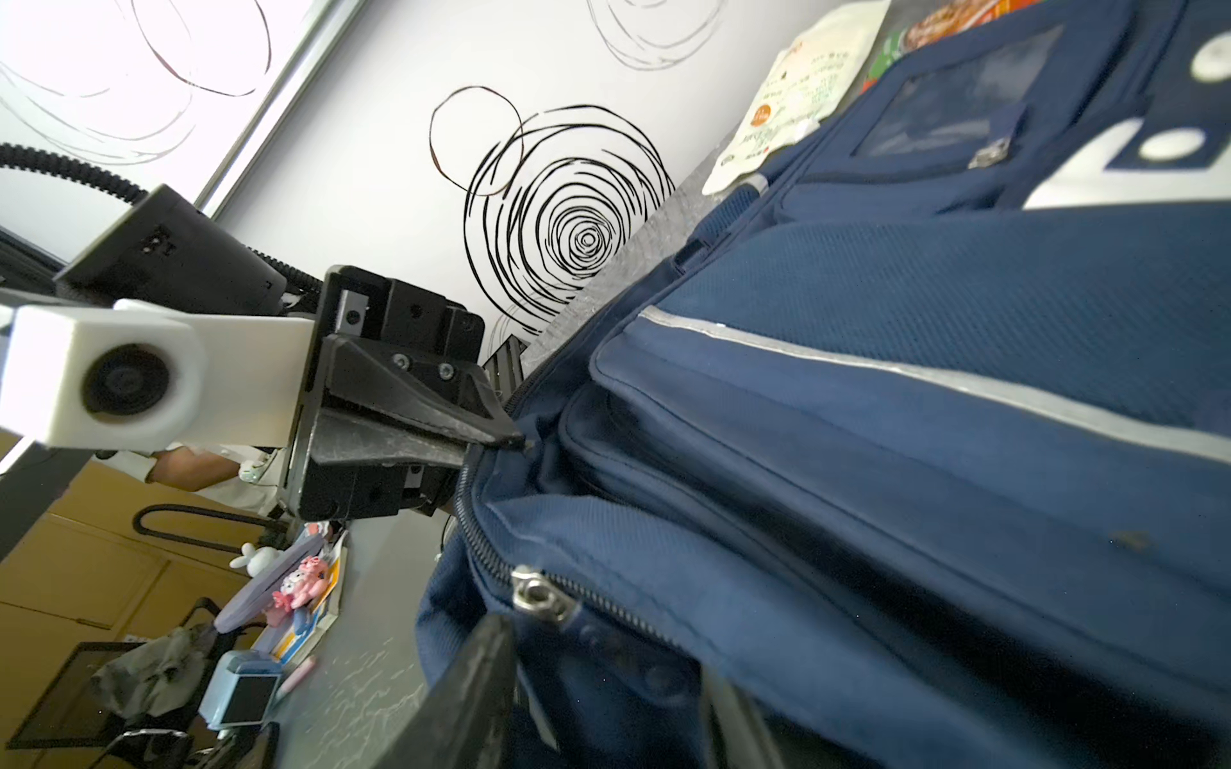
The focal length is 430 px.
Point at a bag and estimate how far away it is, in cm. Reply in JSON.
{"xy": [976, 396], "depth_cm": 8.3}
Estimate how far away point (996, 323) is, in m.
0.092
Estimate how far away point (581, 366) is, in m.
0.215
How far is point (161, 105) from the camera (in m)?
0.473
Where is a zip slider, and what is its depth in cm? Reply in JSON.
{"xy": [540, 599], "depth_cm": 9.5}
